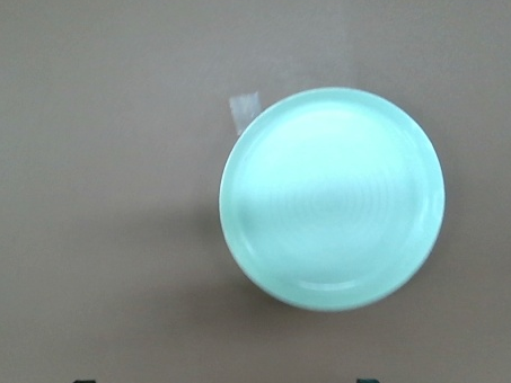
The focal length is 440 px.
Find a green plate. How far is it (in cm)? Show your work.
Pixel: (333, 188)
Edge pixels: (220, 199), (443, 199)
Size in the image = 443 - 220 = 223 px
True size ≈ 18.6 cm
Depth = focal length · true size / size in the image = 440 · 18.6 / 223 = 36.7 cm
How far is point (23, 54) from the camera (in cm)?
35.4
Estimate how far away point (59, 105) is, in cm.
36.1
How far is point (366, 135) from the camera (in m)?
0.356
